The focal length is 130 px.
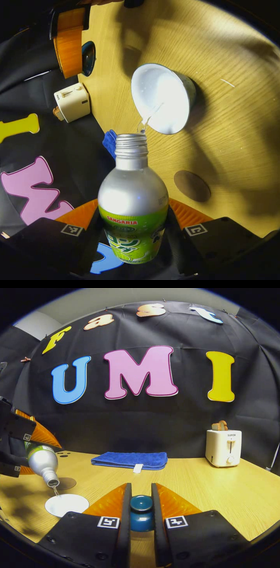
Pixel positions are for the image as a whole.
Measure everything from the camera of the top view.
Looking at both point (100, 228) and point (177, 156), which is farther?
point (177, 156)

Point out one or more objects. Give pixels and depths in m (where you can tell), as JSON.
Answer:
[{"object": "wood-grain bench", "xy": [254, 116]}, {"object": "dark blue lid", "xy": [88, 58], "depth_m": 0.127}, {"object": "water bottle", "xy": [133, 194]}, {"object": "round dark brown coaster", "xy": [192, 185], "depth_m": 0.245}, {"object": "teacup", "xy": [163, 97], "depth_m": 0.137}]

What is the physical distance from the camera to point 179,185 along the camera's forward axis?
11.53 inches

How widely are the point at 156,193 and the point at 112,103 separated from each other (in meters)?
0.338

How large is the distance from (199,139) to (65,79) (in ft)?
2.489

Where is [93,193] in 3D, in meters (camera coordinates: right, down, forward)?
(-0.181, 0.240, 0.424)

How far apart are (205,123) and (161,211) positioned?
0.131m

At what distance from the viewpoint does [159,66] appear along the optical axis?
0.312ft

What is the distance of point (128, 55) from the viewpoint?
0.177 meters

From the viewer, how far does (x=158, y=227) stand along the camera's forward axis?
7.3 centimetres

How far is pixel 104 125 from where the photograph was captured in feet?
1.786

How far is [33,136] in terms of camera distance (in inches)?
17.06

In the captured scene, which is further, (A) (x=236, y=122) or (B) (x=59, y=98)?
(B) (x=59, y=98)

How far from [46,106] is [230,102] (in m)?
0.766

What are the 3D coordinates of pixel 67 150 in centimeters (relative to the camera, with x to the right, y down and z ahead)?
(-32.3, 5.3, 48.2)

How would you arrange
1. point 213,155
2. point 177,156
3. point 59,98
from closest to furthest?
point 213,155 → point 177,156 → point 59,98

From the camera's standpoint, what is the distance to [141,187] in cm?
7.7

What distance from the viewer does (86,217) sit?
0.252ft
